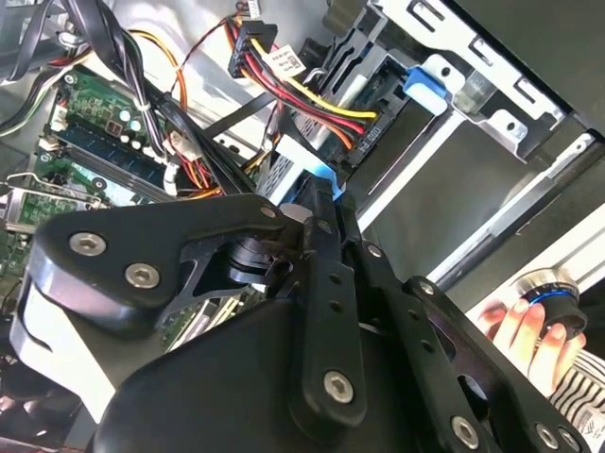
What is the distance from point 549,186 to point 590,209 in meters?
0.019

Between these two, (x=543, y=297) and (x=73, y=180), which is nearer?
(x=73, y=180)

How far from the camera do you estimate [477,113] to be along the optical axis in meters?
0.146

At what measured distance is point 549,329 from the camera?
0.358 m

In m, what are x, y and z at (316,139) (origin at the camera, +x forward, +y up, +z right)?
(0.160, 0.037, 0.007)

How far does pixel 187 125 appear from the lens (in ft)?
0.773

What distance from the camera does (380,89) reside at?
14.8 cm

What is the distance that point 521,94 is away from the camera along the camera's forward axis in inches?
5.02

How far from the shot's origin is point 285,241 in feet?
0.371

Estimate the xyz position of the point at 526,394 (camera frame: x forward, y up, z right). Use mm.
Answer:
(87, -40, 53)

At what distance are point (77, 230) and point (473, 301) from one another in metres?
0.164

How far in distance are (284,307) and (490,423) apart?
5.6 centimetres

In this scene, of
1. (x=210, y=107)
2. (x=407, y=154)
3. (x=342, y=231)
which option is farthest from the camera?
(x=210, y=107)

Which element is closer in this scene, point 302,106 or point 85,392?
point 85,392

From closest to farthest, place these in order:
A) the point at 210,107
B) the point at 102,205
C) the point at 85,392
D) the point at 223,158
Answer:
1. the point at 85,392
2. the point at 223,158
3. the point at 210,107
4. the point at 102,205

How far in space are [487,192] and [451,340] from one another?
0.118 metres

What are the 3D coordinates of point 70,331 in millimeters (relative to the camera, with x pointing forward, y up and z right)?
(65, -19, -40)

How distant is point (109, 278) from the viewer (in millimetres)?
66

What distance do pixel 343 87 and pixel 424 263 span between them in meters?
0.115

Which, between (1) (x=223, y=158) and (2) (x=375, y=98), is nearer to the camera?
(2) (x=375, y=98)

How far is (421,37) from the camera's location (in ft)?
0.386

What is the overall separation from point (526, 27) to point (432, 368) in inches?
4.13

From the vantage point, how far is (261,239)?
10.8cm
